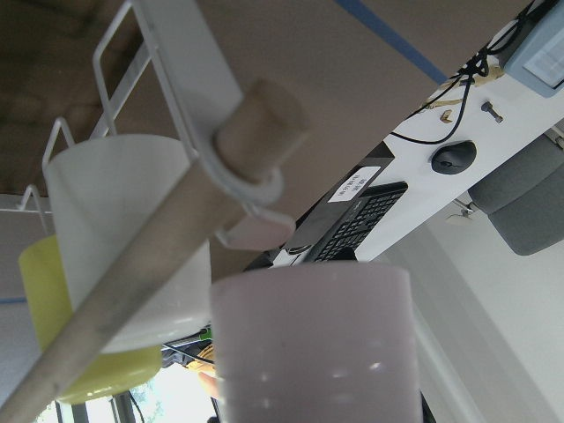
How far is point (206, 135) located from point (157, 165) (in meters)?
0.108

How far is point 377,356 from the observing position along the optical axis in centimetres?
10.9

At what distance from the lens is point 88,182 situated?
0.555ft

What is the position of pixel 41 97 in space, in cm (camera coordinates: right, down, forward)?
(-14.2, -6.6, 23.9)

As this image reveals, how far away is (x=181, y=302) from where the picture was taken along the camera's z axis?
0.173 metres

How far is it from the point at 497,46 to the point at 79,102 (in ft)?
1.743

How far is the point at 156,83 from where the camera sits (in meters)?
0.265

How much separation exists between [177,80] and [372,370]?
0.086 meters

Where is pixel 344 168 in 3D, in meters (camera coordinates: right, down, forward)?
(0.070, -0.048, 0.469)

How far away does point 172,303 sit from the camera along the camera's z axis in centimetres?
16.9

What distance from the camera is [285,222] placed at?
14.9 centimetres

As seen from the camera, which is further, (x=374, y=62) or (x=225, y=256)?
(x=225, y=256)

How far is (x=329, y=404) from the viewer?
0.104 metres

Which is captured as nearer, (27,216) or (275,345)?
(275,345)

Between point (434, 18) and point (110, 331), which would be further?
point (434, 18)

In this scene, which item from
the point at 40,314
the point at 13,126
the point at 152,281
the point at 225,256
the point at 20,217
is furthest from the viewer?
the point at 225,256

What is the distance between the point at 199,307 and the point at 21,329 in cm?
39.5

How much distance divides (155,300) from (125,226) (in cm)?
3.3

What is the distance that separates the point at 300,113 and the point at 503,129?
885mm

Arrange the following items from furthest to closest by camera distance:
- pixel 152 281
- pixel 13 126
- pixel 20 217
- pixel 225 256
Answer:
pixel 225 256, pixel 20 217, pixel 13 126, pixel 152 281

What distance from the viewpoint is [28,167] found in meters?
0.279

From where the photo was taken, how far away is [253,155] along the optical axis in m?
0.074

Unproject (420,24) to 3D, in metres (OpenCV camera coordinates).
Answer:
(0.110, -0.148, 0.325)
